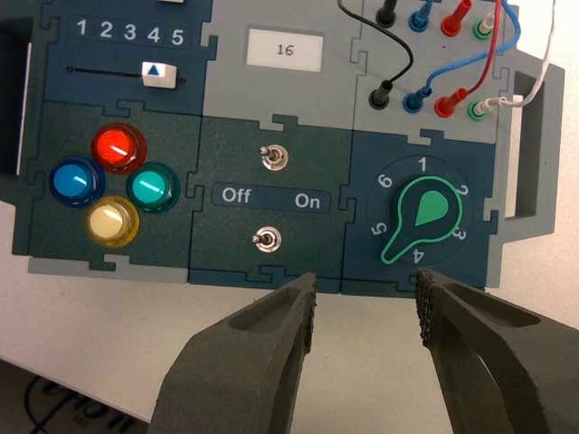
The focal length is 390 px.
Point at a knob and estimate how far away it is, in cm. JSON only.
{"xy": [429, 212], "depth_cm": 23.6}
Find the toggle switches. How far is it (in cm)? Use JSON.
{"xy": [267, 239], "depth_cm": 24.9}
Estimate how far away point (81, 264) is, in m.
0.24
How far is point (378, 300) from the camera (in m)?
0.34
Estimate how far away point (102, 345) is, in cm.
32.4
